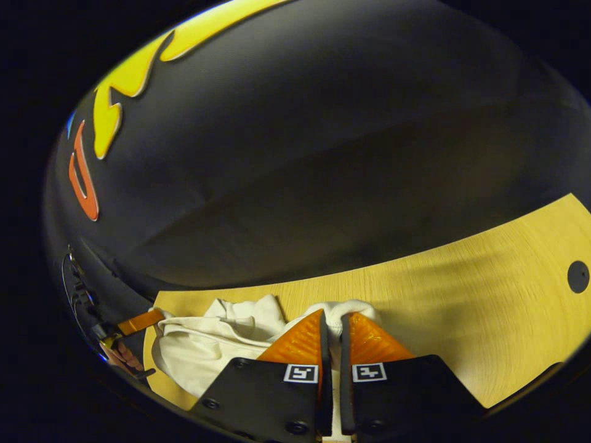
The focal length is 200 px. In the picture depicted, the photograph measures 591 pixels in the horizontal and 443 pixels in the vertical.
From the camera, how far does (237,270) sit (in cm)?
33.7

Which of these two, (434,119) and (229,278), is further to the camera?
(229,278)

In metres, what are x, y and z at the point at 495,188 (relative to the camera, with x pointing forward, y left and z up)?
(0.136, -0.225, 0.048)

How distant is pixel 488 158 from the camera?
0.12 meters

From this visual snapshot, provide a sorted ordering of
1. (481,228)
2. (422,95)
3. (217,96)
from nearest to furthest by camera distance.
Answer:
(422,95) → (217,96) → (481,228)

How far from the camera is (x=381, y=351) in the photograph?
0.237ft

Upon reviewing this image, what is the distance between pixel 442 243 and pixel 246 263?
30.2 centimetres

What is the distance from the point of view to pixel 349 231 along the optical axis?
0.23 metres

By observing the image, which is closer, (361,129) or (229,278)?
(361,129)

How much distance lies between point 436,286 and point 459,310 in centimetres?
4.7

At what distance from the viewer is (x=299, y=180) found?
0.19 m

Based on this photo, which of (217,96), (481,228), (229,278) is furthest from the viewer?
(229,278)

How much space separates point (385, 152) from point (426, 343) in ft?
0.71

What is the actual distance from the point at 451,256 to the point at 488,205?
0.09 meters

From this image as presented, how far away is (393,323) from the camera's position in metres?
0.17

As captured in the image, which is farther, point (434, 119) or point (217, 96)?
point (217, 96)

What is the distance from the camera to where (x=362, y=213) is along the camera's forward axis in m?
0.20

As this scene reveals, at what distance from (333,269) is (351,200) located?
0.457ft

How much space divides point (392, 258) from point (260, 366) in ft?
0.79

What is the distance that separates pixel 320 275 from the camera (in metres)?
0.30

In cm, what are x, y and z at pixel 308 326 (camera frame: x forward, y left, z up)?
(10.9, -0.5, -7.5)

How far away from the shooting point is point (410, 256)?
22.5 cm

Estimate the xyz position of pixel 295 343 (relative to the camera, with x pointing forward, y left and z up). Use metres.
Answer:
(0.091, 0.003, -0.077)
